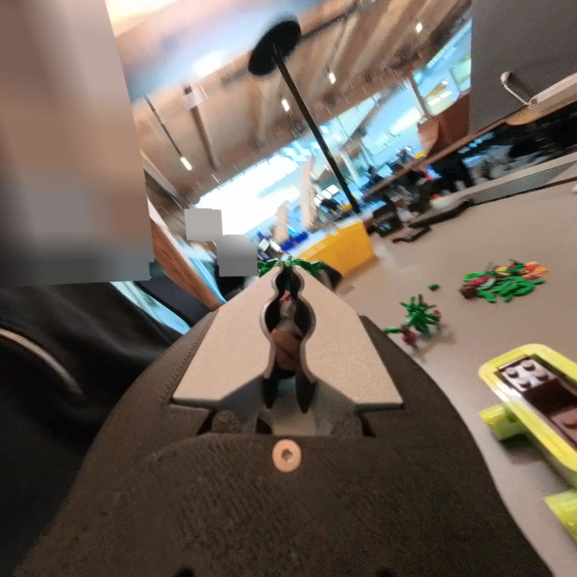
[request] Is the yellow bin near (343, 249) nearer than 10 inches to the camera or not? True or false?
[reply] false
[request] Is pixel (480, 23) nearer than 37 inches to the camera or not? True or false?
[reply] true
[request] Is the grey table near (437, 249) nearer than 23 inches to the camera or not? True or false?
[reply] true
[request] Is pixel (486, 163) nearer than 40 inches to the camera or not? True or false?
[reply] false
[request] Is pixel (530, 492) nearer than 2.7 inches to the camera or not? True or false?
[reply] false
